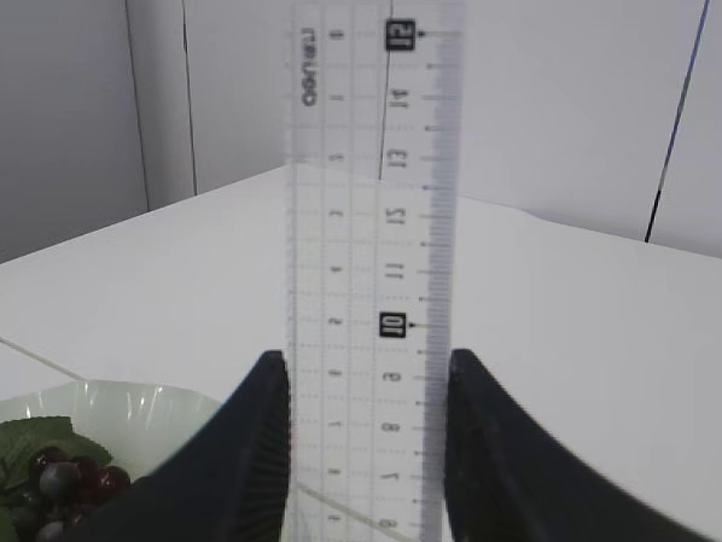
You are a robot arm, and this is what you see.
Out of the spot at (166, 467) and the spot at (597, 251), the one further from the camera is the spot at (597, 251).
Weighing the spot at (589, 367) against the spot at (343, 182) for camera distance, the nearer is the spot at (343, 182).
Relative to the camera, the spot at (419, 426) sits at a depth of 4.6 in.
Looking at the spot at (315, 337) and the spot at (210, 414), the one further back is the spot at (210, 414).
The spot at (343, 182) lies at a distance from the spot at (315, 337) of about 1.2 in.
The Euclidean distance from the spot at (210, 414) to the spot at (597, 251) measures 20.1 in.
The 3D distance between the spot at (166, 467) and the spot at (419, 426) comes to 2.1 in.
